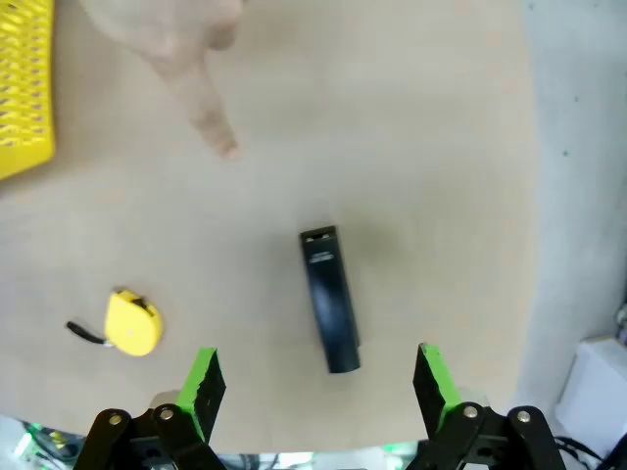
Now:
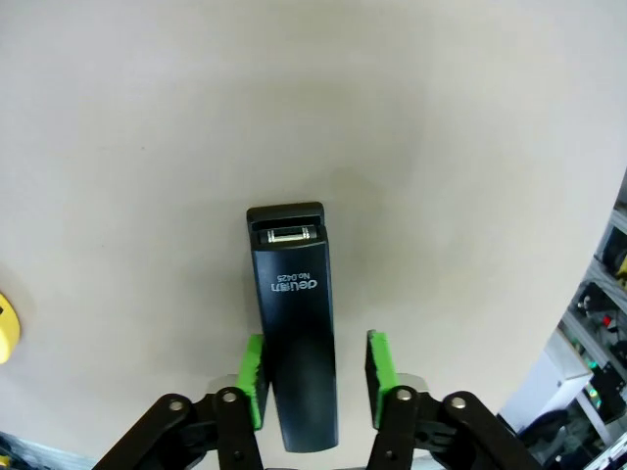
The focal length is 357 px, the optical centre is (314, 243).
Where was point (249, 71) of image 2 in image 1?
[290, 169]
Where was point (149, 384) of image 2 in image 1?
[251, 361]
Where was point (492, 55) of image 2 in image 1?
[406, 130]
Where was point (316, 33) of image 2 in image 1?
[316, 146]
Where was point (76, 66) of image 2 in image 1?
[207, 173]
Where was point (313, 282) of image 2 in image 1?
[331, 255]
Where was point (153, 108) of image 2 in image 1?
[248, 191]
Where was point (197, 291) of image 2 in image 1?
[279, 285]
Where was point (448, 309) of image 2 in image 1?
[431, 283]
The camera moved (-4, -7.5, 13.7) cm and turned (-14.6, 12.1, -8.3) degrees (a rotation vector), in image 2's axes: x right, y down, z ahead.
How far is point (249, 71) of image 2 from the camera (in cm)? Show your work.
In image 1: (290, 169)
Lens distortion: too large to triangulate
Estimated depth ≈ 12.1 cm
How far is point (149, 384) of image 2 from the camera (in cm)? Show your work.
In image 1: (251, 361)
Lens distortion: too large to triangulate
Estimated depth ≈ 20.0 cm
